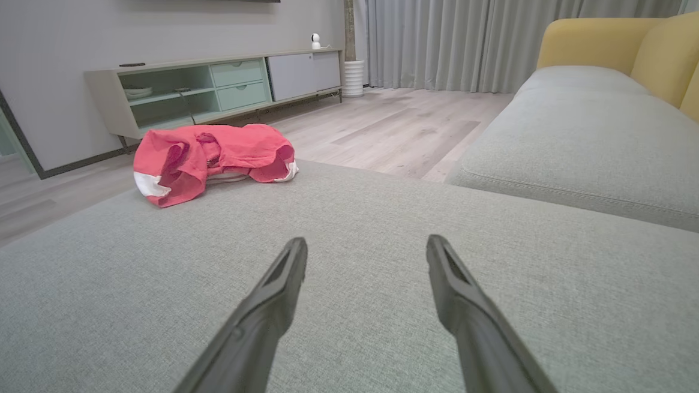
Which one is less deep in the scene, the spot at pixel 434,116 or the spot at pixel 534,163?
spot at pixel 534,163
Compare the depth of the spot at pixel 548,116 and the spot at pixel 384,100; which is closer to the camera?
spot at pixel 548,116
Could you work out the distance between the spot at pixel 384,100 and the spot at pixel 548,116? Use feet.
8.6
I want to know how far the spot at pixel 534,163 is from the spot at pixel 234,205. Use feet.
1.7
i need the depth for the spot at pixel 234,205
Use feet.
1.3
